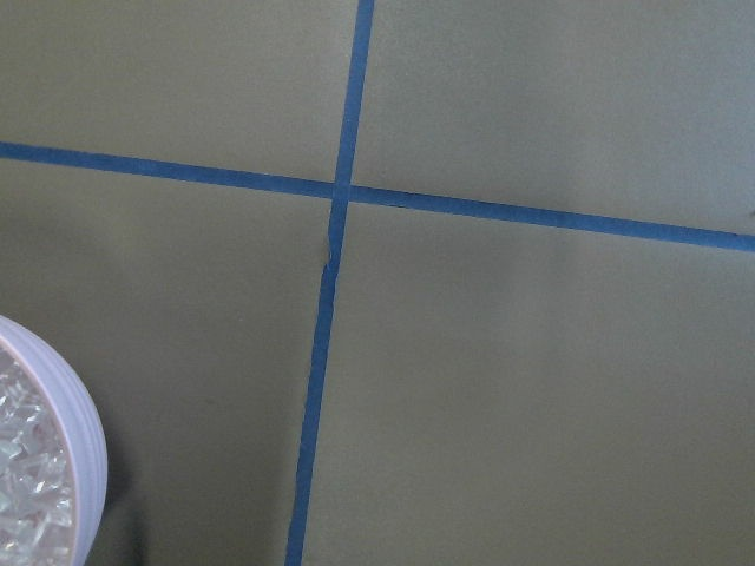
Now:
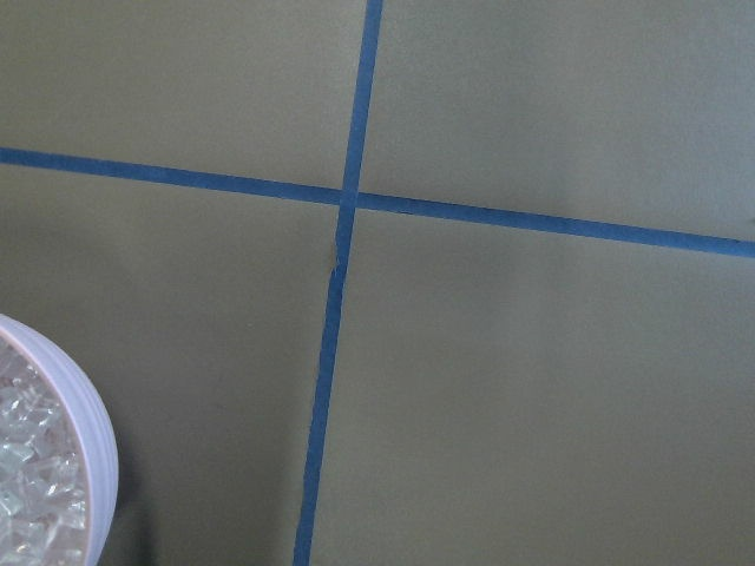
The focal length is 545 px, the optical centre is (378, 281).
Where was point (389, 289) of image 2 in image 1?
[383, 284]
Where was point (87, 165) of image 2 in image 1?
[76, 158]
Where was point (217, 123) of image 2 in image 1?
[208, 115]
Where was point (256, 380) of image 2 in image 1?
[248, 376]
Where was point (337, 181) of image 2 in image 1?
[330, 174]
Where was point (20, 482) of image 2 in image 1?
[8, 480]
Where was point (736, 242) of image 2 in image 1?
[735, 236]
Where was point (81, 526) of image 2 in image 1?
[70, 524]
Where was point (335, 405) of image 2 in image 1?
[328, 401]
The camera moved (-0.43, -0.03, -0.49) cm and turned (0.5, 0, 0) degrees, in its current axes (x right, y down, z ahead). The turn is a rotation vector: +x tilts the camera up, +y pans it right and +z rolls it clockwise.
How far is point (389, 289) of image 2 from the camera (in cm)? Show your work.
Same point in image 1: (383, 284)
Lens distortion: small
Without the rotation = (383, 284) rotated by (-0.5, 0, 0) degrees = (383, 289)
Parallax in x = 383 − 389 = -6 px, too small to triangulate
Estimated depth ≈ 34.4 cm
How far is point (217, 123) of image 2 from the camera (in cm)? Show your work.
Same point in image 1: (208, 115)
Lens distortion: small
Without the rotation = (208, 115) rotated by (-0.5, 0, 0) degrees = (208, 120)
Parallax in x = 208 − 217 = -9 px, too small to triangulate
Estimated depth ≈ 34.5 cm
